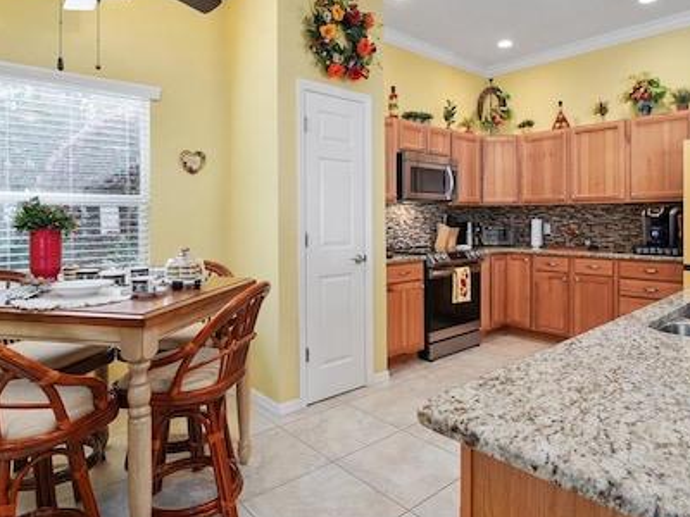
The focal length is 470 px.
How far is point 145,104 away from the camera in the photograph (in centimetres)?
322

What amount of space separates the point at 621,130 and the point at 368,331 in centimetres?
299

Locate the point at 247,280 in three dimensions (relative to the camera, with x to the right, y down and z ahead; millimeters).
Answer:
(-498, 104, 2450)

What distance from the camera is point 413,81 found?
469 centimetres

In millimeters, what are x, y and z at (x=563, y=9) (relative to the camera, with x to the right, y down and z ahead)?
(1874, -2144, 3925)

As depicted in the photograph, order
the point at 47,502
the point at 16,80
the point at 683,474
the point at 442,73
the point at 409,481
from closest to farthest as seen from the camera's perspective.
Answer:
the point at 683,474, the point at 47,502, the point at 409,481, the point at 16,80, the point at 442,73

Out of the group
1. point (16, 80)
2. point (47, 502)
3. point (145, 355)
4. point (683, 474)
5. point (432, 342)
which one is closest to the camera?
point (683, 474)

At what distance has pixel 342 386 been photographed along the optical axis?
3.37 meters

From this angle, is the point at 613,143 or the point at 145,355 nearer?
the point at 145,355

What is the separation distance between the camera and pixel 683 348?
1159mm

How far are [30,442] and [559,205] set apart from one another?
4.86m

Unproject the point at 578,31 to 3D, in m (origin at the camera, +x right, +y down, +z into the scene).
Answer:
(2.24, -2.18, 4.39)

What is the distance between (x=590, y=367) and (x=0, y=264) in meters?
3.11

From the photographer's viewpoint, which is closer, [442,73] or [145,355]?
[145,355]

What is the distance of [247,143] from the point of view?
3278mm

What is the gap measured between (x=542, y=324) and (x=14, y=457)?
14.1ft

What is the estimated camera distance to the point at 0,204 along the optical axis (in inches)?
110

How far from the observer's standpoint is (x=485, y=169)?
503 centimetres

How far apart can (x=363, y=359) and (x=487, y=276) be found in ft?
5.98

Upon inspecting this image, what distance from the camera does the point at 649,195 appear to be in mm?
4075

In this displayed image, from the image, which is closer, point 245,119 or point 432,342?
point 245,119

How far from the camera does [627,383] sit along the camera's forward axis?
0.93 metres

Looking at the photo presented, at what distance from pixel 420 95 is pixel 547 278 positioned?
2.22 m
